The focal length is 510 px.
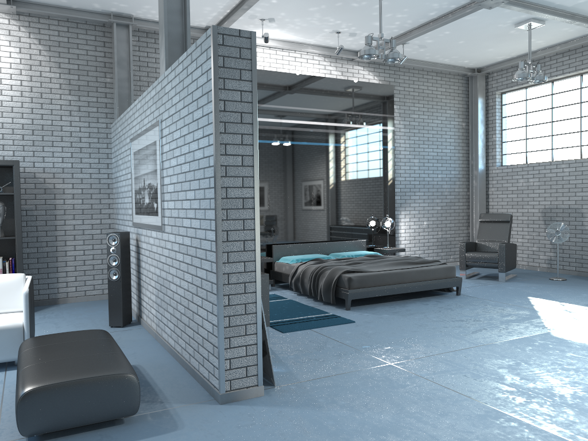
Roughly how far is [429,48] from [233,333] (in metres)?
7.20

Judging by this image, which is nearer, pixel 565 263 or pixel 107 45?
pixel 107 45

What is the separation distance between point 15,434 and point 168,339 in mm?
1734

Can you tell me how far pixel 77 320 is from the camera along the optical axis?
19.7ft

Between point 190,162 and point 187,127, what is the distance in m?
0.28

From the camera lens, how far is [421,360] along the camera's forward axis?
4267mm

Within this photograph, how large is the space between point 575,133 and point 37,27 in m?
8.74

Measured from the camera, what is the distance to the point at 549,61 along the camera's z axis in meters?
9.17

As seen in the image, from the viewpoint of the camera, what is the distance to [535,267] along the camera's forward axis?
375 inches

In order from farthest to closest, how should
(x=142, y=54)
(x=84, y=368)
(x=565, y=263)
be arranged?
(x=565, y=263), (x=142, y=54), (x=84, y=368)

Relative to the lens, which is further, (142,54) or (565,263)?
(565,263)

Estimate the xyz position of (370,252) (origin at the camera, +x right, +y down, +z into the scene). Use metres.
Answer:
(1.30, 0.54, 8.61)

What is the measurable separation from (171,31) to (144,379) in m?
3.05

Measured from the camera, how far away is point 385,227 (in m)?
9.09

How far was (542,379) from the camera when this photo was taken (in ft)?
12.4

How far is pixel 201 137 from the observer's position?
3.59m

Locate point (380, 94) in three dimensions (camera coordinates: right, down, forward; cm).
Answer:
(159, -231, 932)

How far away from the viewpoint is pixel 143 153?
5.28 meters

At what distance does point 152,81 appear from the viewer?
24.8 feet

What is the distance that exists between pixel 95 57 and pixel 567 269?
27.7 ft

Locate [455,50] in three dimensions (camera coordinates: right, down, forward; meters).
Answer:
(2.88, -3.02, 9.06)

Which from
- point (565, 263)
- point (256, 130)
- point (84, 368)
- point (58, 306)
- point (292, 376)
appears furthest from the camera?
point (565, 263)

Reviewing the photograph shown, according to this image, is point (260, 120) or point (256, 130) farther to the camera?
point (260, 120)
